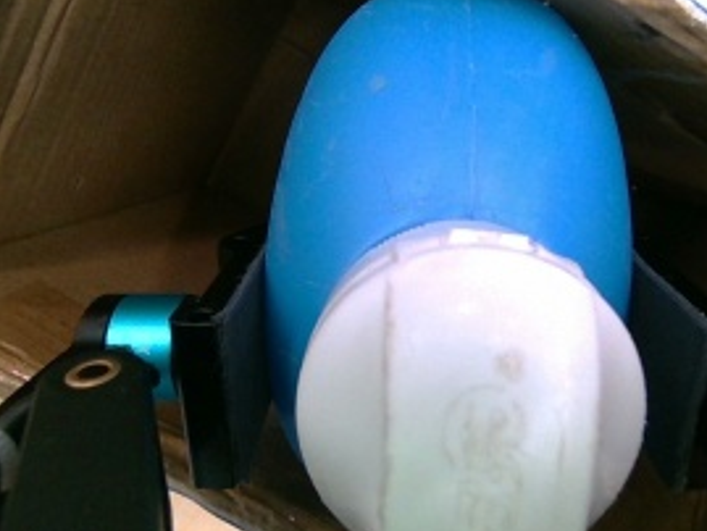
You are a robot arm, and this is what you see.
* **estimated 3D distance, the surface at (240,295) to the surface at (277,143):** 169 millimeters
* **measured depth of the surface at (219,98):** 203 millimeters
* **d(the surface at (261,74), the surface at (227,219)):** 62 millimeters
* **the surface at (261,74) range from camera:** 234 millimeters
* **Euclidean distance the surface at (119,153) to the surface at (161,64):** 25 millimeters
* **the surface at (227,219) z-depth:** 222 millimeters
